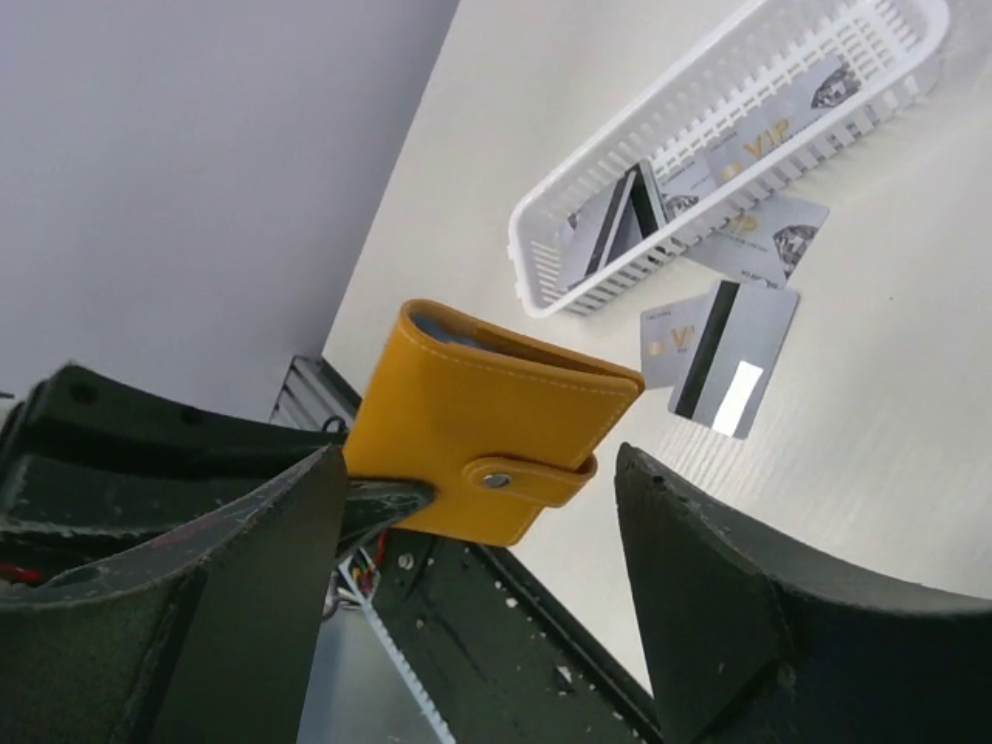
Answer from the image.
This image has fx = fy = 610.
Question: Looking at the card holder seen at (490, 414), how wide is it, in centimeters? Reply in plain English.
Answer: Measured across, the card holder seen at (490, 414) comes to 7.8 centimetres.

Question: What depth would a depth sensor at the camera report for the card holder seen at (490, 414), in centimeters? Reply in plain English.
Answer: The card holder seen at (490, 414) lies at roughly 17.4 centimetres from the camera.

